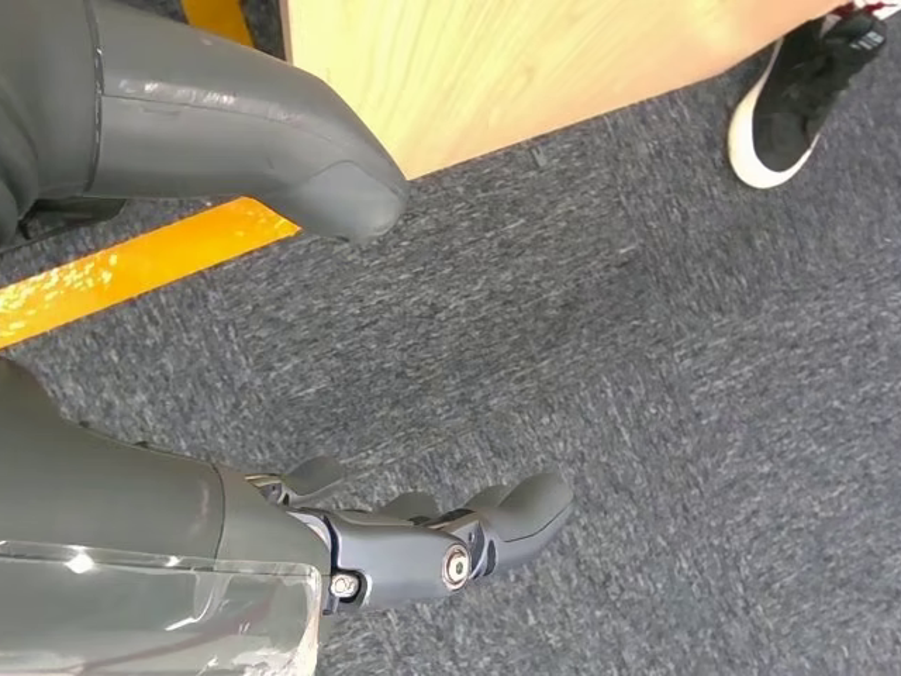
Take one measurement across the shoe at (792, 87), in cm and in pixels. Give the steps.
True size ≈ 9.2 cm
Edge pixels: (766, 70), (828, 112)
Size in pixels = √((828 - 766)² + (112 - 70)²) = 75 px
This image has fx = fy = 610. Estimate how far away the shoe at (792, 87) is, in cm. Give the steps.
Depth = focal length · true size / size in pixels = 610 · 9.2 / 75 = 74.8 cm
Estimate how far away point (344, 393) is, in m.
0.749
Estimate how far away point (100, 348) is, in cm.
70.6
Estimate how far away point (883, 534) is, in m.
0.857
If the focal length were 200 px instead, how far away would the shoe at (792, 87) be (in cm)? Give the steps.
Depth = focal length · true size / size in pixels = 200 · 9.2 / 75 = 24.5 cm
